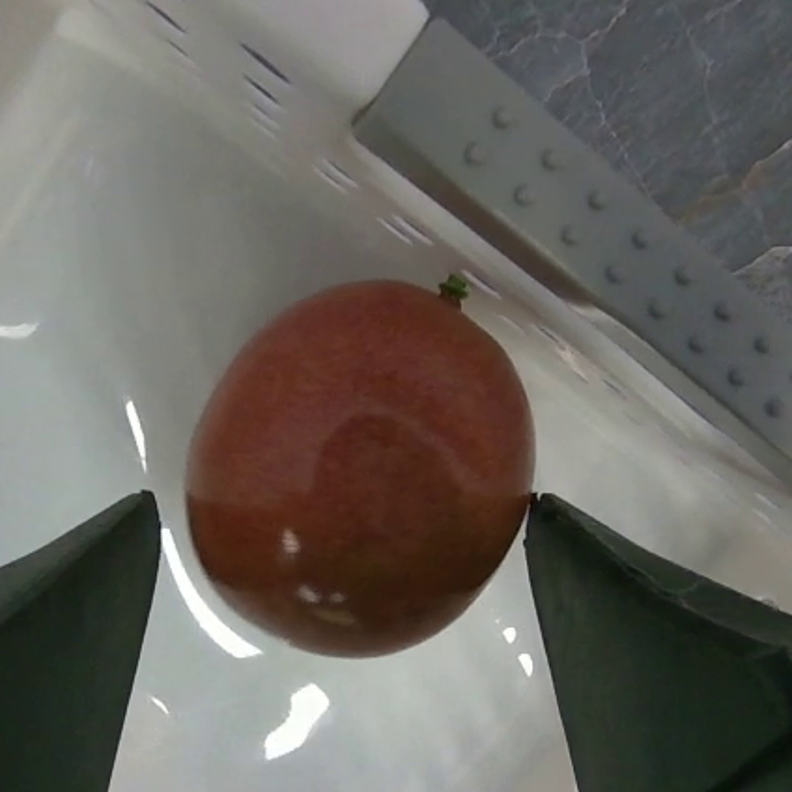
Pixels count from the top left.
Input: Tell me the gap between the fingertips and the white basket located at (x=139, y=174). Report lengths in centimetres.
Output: 7.6
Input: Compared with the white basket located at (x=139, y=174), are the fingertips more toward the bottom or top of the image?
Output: bottom
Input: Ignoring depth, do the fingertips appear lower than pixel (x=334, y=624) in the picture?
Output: no
